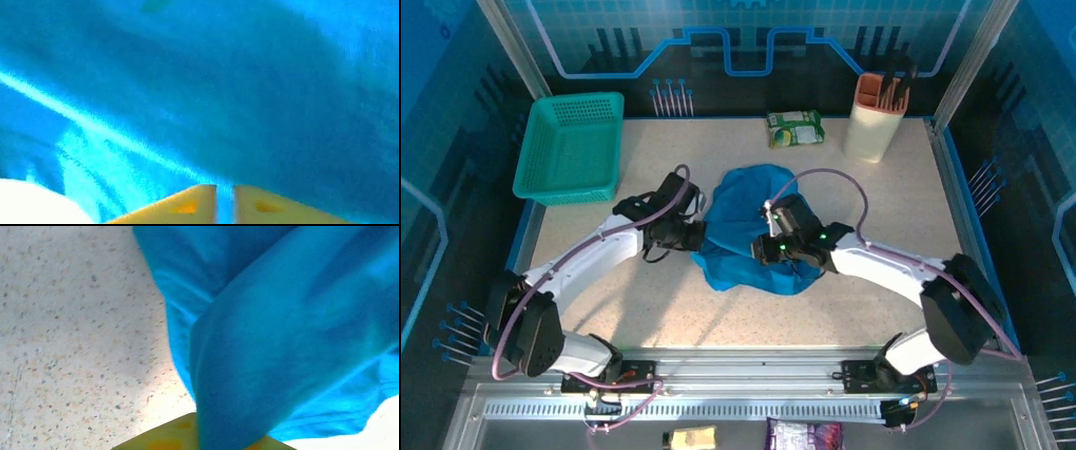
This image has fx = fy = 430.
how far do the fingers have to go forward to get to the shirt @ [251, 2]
4.1 centimetres
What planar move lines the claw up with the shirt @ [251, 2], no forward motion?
0.7 centimetres right, then 3.3 centimetres up
